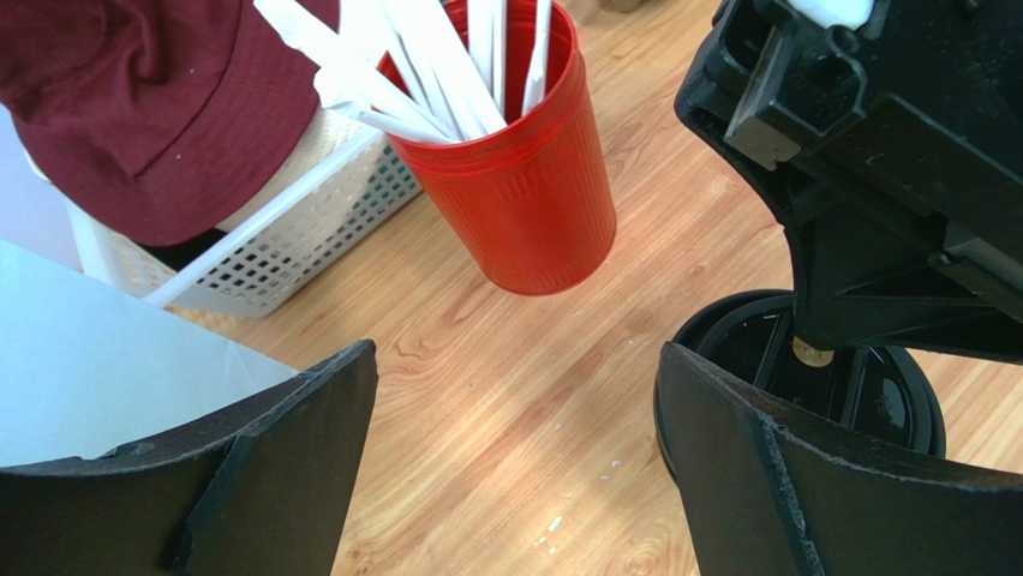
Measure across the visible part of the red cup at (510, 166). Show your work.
True span ≈ 9.6 cm
Edges: (443, 215), (591, 108)
Span in the image = √((591 − 443)² + (215 − 108)²) = 183 px
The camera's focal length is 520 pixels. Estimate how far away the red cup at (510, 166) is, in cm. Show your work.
Distance = focal length × true span ÷ span in the image = 520 × 9.6 ÷ 183 = 27.3 cm
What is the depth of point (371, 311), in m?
0.39
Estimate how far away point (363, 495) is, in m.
0.33
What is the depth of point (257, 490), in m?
0.08
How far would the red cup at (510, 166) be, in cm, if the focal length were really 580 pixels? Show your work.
Distance = focal length × true span ÷ span in the image = 580 × 9.6 ÷ 183 = 30.4 cm
